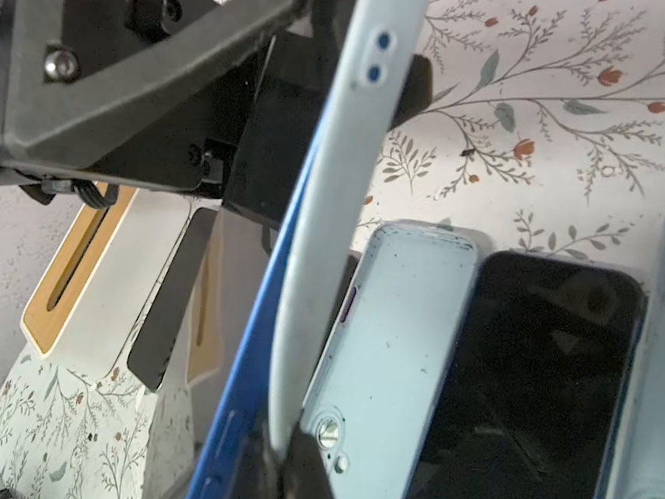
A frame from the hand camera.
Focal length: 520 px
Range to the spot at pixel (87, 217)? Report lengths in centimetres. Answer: 52.9 centimetres
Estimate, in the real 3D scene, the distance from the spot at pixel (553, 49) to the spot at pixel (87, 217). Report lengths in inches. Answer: 17.9 inches
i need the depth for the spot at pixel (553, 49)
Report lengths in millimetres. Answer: 310 millimetres
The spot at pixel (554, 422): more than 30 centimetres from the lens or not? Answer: no
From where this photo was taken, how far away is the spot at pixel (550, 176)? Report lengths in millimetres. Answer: 281 millimetres
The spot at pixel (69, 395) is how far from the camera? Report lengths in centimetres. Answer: 51.8 centimetres
